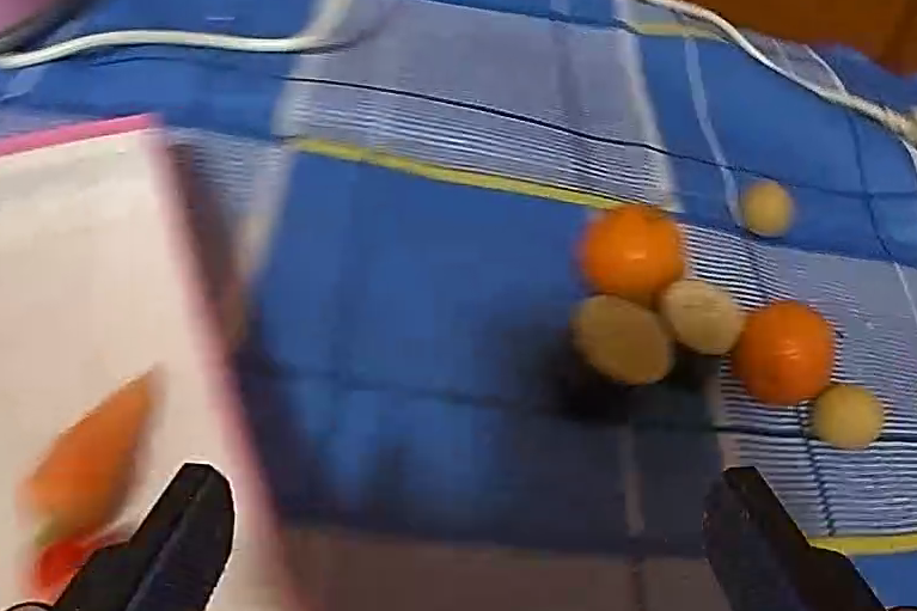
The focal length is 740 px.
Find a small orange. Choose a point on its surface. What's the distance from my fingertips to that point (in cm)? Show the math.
Where the fingertips would meet: at (465, 463), depth ≈ 13.1 cm
Small orange: at (635, 245), depth ≈ 25.5 cm
Forward = object depth - fingertip depth = 25.5 - 13.1 = 12.4 cm
Right of the fingertips ≈ 6.0 cm
Down from the fingertips ≈ -4.4 cm
Distance = √(forward² + right² + down²) = √(12.4² + 6.0² + (-4.4)²) = 14.5 cm
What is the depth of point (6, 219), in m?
0.229
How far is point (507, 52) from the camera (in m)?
0.372
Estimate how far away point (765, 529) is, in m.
0.092
